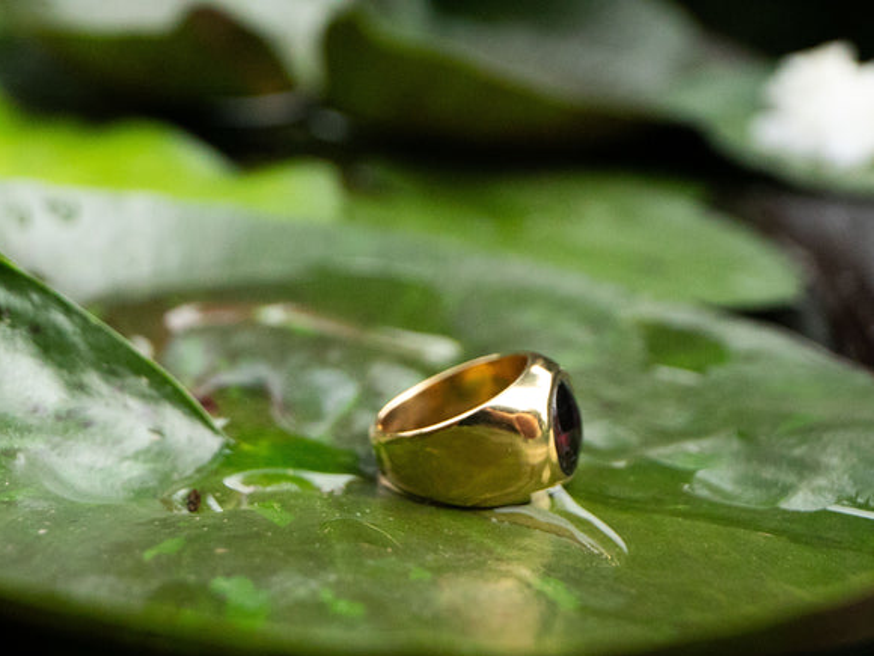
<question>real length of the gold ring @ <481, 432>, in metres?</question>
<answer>~0.024 metres</answer>
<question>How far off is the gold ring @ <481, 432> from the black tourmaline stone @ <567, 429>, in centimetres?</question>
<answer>~1.0 centimetres</answer>
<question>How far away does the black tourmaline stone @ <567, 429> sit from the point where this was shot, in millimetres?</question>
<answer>~148 millimetres</answer>
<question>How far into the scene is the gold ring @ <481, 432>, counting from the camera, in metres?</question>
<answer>~0.150 metres</answer>
